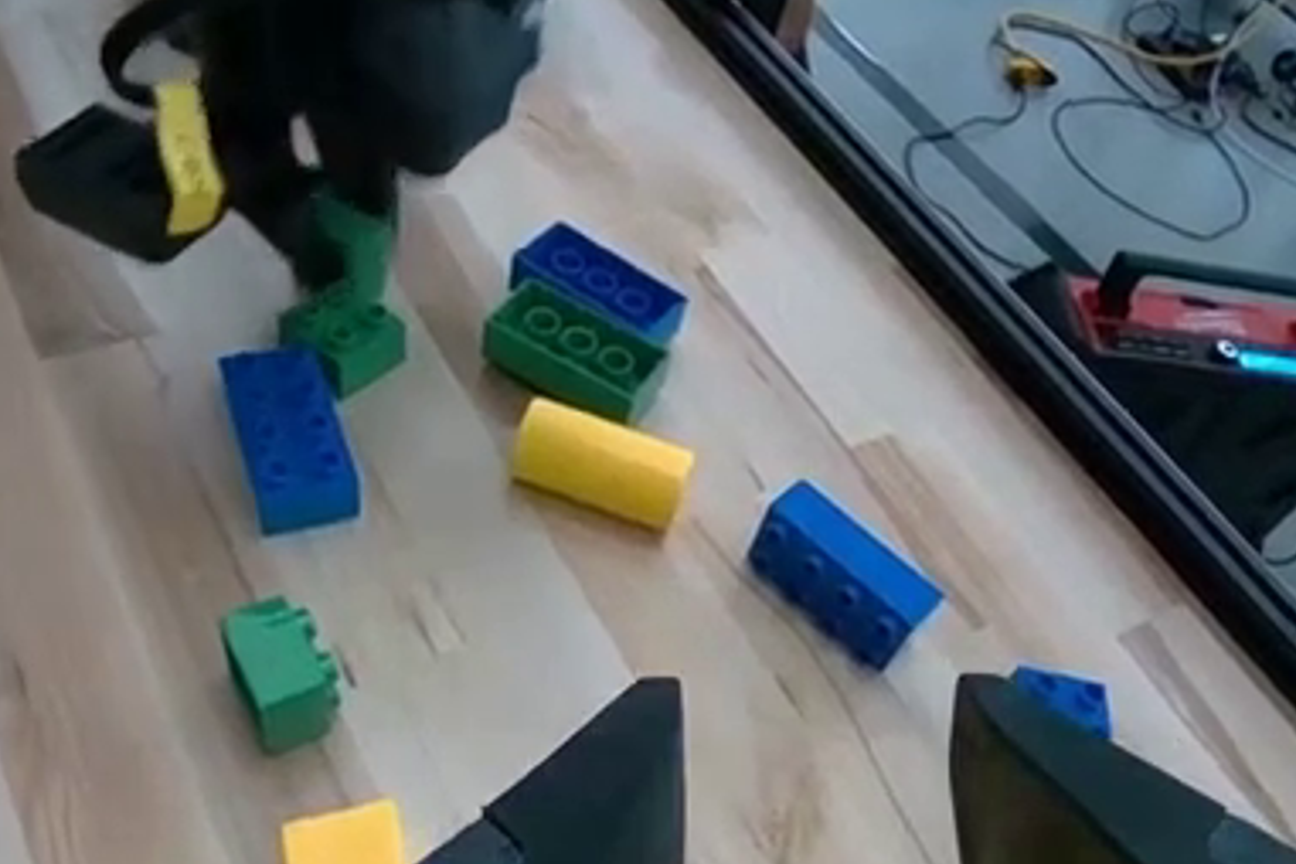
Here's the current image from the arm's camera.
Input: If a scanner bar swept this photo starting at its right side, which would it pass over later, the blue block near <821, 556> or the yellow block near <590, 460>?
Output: the yellow block
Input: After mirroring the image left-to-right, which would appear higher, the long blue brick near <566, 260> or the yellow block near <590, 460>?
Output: the long blue brick
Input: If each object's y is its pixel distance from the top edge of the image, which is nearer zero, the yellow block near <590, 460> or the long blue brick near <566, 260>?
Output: the long blue brick
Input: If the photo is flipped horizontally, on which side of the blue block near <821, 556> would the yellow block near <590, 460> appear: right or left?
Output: right
